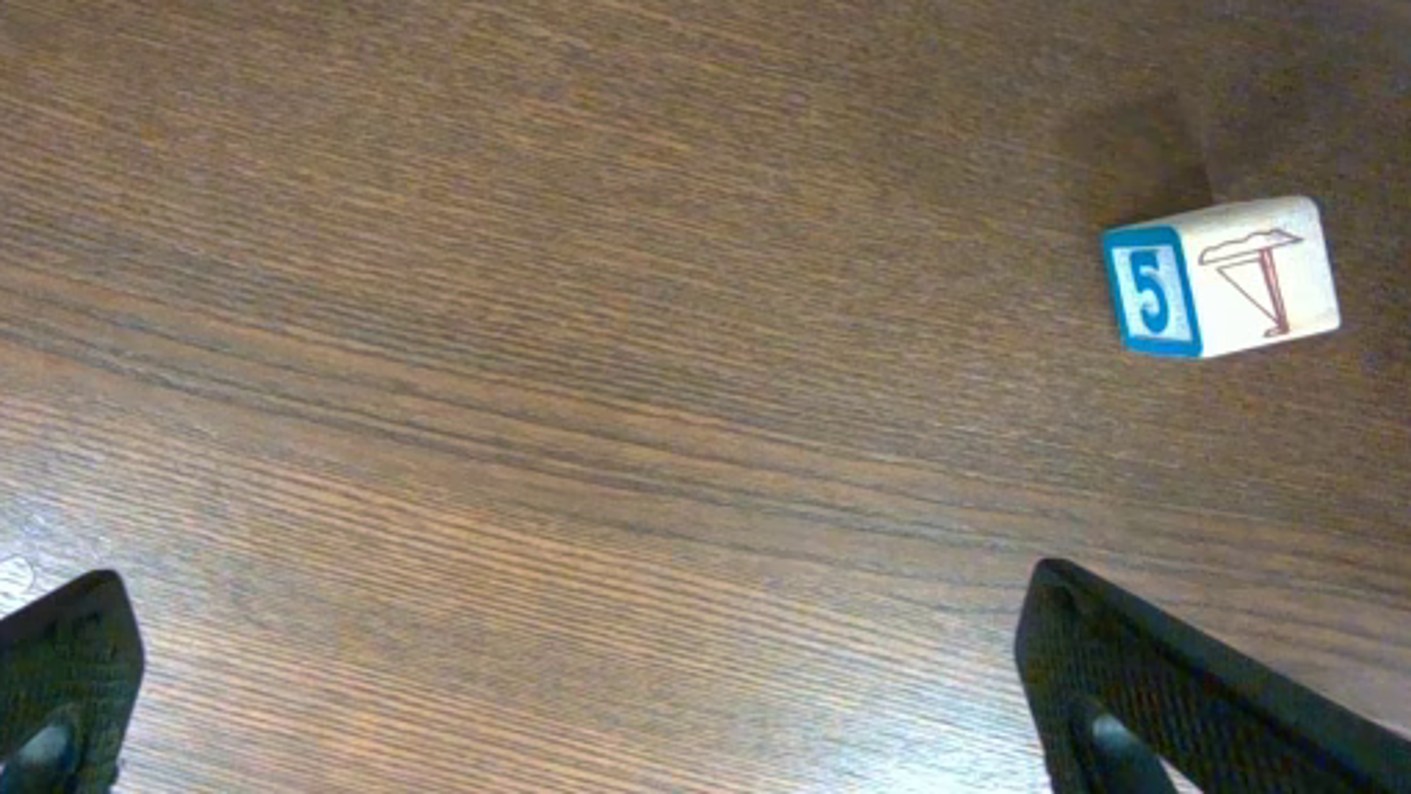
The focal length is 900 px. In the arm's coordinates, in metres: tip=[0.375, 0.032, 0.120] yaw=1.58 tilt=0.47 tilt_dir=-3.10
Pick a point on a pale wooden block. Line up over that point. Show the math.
Pale wooden block: pixel (1221, 272)
Spot straight below the gripper: (589, 440)
Offset right in the picture ~ 0.137 m
Offset up in the picture ~ 0.043 m
Picture right, in the arm's axes = (cos(yaw), sin(yaw)) = (cos(1.58), sin(1.58)) = (-0.009, 1.000)
Picture up, in the arm's axes = (-sin(yaw), cos(yaw)) = (-1.000, -0.009)
Move = offset right * picture right + offset up * picture up = 0.137 * (-0.009, 1.000) + 0.043 * (-1.000, -0.009) = (-0.044, 0.137) m
Goal = tip + move = (0.375, 0.032) + (-0.044, 0.137) = (0.331, 0.169) m
Length of the move = sqrt((-0.044)**2 + 0.137**2) = 0.144 m
Lined up before the move (within 0.02 m)? 0.144 >= 0.02, so no
